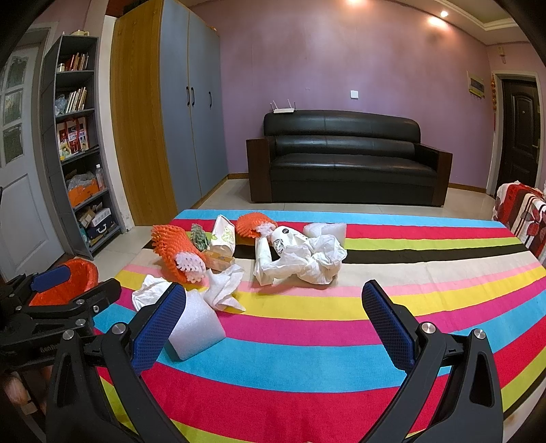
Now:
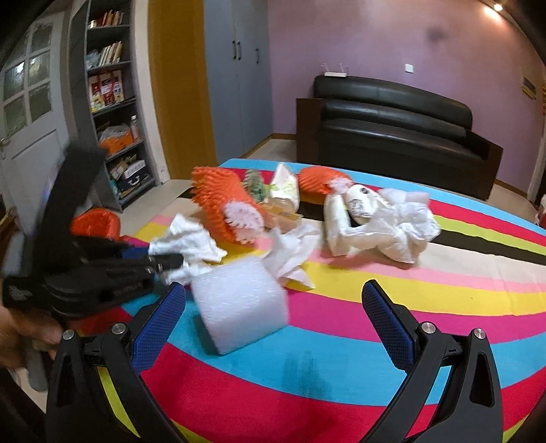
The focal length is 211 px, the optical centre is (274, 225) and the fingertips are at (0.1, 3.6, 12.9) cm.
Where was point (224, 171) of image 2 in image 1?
[174, 228]
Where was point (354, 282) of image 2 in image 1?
[278, 304]
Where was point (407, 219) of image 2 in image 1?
[319, 249]
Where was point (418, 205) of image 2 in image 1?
[327, 237]
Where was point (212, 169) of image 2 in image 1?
[165, 227]
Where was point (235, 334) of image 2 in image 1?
[189, 346]
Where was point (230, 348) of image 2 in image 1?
[187, 355]
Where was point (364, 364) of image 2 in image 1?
[286, 363]
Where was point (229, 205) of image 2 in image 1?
[178, 256]
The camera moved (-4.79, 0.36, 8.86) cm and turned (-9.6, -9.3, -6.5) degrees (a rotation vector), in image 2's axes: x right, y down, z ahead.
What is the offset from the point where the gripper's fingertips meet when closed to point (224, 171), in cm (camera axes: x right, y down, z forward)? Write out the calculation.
Match in image 1: (174, 228)
Lens distortion: too large to triangulate
Depth: about 29.3 cm
Right of the camera: about -7.3 cm
Down from the camera: about -7.7 cm
Offset = (right, down, depth) - fingertips = (-7.3, -7.7, 29.3) - (0.1, 3.6, 12.9) = (-7.4, -11.3, 16.4) cm
Would closing now pinch that exact spot? no
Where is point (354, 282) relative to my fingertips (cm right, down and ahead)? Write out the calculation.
Match in image 1: (278, 304)
Lens distortion: too large to triangulate
Depth: about 22.4 cm
Right of the camera: about 9.2 cm
Down from the camera: about 6.6 cm
Offset = (right, down, depth) - fingertips = (9.2, 6.6, 22.4) - (0.1, 3.6, 12.9) = (9.1, 3.0, 9.5) cm
Would closing now pinch that exact spot? no
